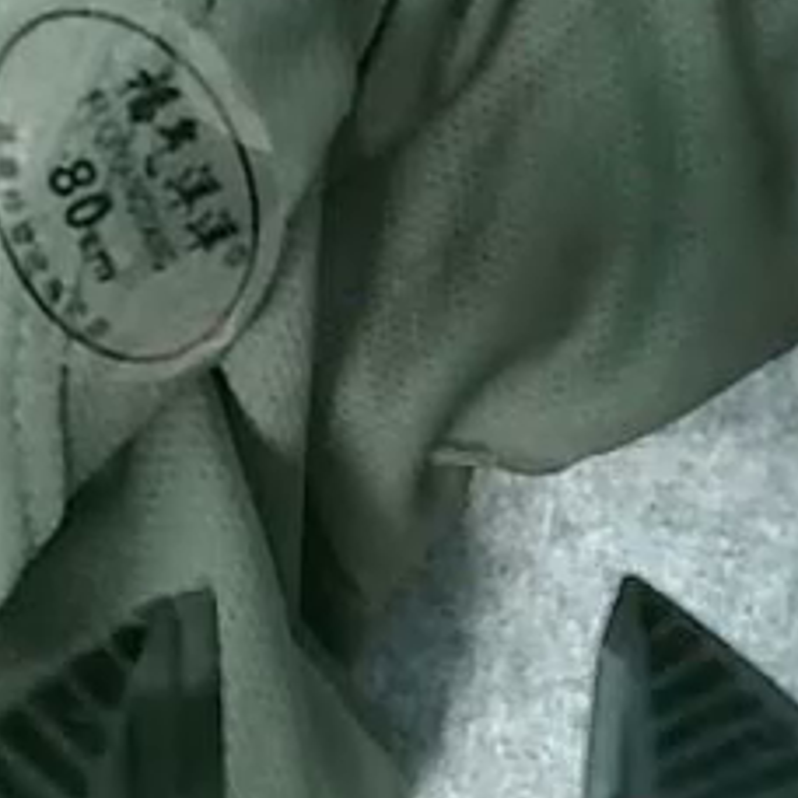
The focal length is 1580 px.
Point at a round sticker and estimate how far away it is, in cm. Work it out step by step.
Pixel: (117, 166)
Edge pixels: (120, 15), (120, 358)
Size in pixels = 358 - 15 = 343 px
Actual size ≈ 2.9 cm
Depth = focal length · actual size / size in pixels = 1580 · 2.9 / 343 = 13.4 cm
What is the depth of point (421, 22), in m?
0.151
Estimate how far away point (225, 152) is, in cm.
13.1
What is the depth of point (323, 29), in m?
0.134
